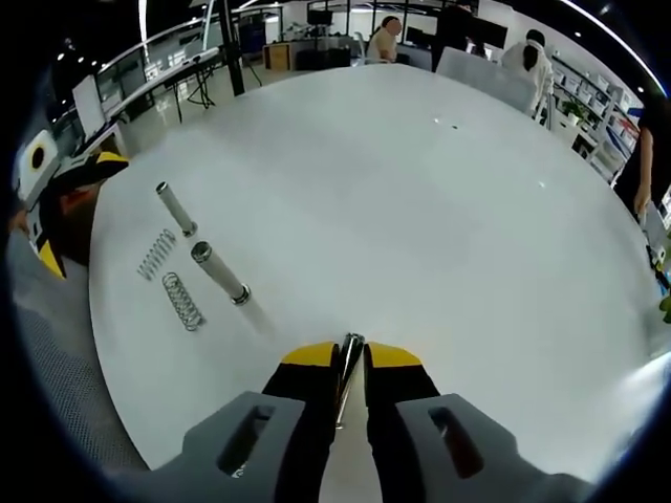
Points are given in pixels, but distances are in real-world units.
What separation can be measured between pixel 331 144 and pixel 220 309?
0.22m

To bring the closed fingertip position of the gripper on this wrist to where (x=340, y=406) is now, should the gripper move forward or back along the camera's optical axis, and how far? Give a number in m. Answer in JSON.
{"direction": "back", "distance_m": 0.022}

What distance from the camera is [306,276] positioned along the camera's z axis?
6.03 inches

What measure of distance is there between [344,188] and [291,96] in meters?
0.34

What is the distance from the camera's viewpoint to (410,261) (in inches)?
6.34

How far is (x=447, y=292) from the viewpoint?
14.6 centimetres

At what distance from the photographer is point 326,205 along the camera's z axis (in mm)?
192

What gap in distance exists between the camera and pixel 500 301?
0.14 meters

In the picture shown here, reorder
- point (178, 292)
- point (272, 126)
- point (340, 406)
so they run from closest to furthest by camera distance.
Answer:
point (340, 406)
point (178, 292)
point (272, 126)

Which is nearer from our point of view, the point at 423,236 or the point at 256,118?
the point at 423,236

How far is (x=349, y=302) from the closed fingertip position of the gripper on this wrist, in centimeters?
3.1

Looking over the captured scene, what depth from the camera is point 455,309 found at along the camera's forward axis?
0.14 metres

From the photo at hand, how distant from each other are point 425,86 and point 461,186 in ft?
1.63

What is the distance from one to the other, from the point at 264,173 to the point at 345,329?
181 millimetres

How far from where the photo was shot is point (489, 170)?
241 millimetres

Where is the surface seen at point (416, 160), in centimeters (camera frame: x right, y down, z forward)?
(8.5, -10.2, 23.9)

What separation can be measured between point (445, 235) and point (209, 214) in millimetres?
220

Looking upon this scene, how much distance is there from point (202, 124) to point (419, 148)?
16.46 inches

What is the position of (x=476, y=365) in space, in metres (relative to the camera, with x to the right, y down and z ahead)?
(0.088, 0.079, 0.114)

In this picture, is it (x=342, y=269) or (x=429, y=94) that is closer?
(x=342, y=269)

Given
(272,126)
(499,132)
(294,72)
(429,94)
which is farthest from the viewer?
(294,72)

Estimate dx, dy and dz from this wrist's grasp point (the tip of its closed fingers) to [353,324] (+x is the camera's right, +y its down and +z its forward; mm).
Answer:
(2, -13, 9)

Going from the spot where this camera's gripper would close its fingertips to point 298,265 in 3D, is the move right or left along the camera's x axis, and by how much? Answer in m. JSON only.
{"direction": "left", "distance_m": 0.038}

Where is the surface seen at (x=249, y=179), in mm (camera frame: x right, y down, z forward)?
(-103, -72, 216)

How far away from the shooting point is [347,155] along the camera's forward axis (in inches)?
9.43

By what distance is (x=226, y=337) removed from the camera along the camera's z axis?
0.12 metres
